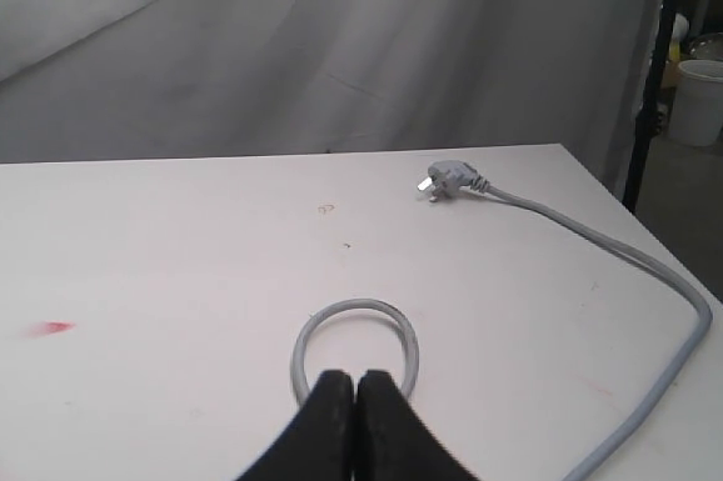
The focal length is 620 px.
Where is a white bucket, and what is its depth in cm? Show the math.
Position in the image: (706, 100)
Opposite edges: (700, 146), (714, 61)
Apparent size = sqrt((714 - 700)**2 + (146 - 61)**2) = 86 px
Actual size ~ 36.9 cm
Depth = focal length * actual size / apparent size = 620 * 36.9 / 86 = 266.0 cm
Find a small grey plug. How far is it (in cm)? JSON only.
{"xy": [447, 181], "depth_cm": 58.0}
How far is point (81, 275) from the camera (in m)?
0.482
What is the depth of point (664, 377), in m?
0.387
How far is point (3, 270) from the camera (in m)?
0.487
